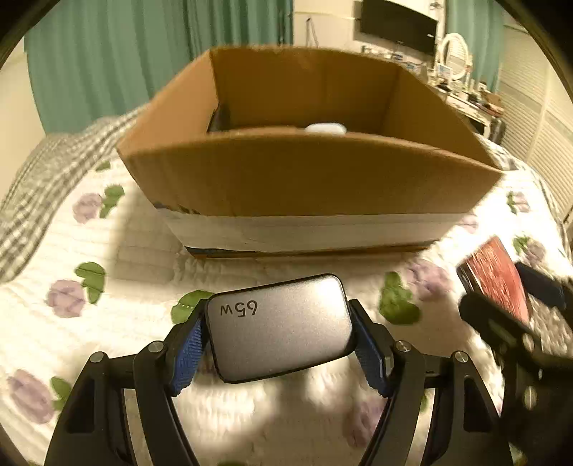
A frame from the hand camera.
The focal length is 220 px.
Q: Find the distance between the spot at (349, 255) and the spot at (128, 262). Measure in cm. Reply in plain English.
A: The spot at (349, 255) and the spot at (128, 262) are 16.3 centimetres apart.
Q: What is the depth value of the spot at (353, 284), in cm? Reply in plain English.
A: Along the camera's viewing axis, the spot at (353, 284) is 14.3 centimetres out.
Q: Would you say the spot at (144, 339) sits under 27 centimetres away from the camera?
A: Yes.
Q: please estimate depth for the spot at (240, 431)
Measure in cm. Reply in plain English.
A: From where the picture was taken, the spot at (240, 431) is about 8.6 centimetres away.
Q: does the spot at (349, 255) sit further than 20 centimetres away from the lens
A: No.
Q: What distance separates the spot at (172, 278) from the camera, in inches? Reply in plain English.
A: The depth of the spot at (172, 278) is 5.4 inches.
